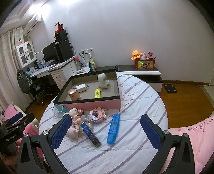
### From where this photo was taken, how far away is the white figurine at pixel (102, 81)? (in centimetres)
~38cm.

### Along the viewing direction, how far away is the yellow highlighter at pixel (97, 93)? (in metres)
~0.36m.

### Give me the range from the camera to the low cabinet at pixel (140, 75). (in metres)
~1.11m.

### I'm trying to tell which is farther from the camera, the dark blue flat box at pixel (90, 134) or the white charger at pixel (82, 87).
The white charger.

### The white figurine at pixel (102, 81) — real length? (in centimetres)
~7cm.

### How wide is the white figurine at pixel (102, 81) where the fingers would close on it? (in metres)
~0.04m.

